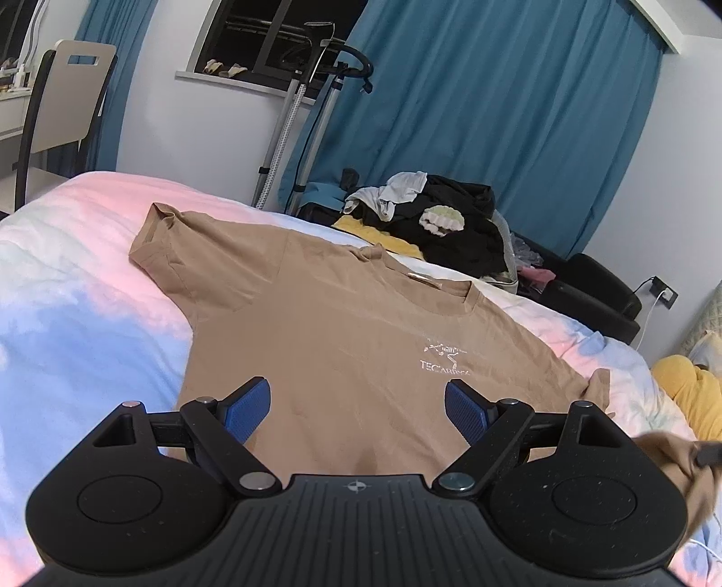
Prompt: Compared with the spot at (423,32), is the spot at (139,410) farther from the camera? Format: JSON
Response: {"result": false}

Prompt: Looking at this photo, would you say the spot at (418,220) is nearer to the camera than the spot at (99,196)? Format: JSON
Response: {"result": false}

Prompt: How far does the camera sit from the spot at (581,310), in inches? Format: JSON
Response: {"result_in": 41.5}

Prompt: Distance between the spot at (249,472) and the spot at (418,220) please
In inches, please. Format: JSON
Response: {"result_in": 47.4}

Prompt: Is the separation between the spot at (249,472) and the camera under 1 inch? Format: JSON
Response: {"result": false}

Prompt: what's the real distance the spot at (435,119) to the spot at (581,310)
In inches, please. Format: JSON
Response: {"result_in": 40.4}

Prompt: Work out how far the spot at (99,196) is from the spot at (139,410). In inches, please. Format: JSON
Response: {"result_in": 18.1}

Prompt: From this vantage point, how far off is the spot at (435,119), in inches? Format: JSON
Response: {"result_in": 53.0}

